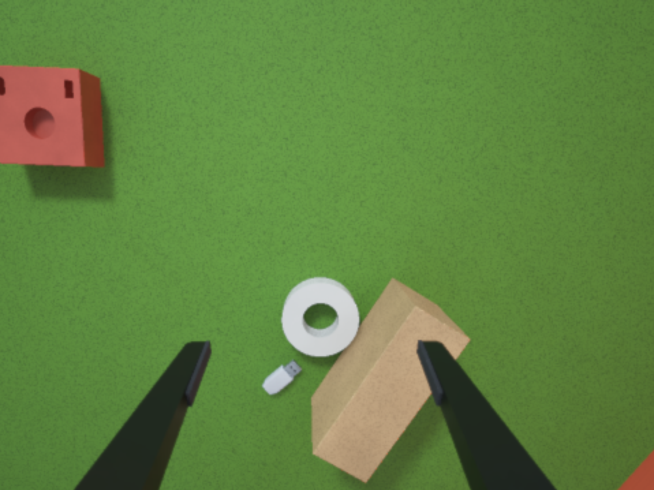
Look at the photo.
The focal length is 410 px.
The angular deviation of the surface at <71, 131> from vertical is 90°.
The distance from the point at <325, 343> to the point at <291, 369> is 5 cm.
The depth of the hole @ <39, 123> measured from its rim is 1 cm.
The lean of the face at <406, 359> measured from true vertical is 90°.
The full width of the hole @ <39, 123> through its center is 2 cm.
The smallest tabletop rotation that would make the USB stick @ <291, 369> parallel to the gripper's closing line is 41°.
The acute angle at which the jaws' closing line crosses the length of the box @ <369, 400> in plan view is 58°.
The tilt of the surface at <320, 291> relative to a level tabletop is 2°.
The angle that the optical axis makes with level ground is 79°.
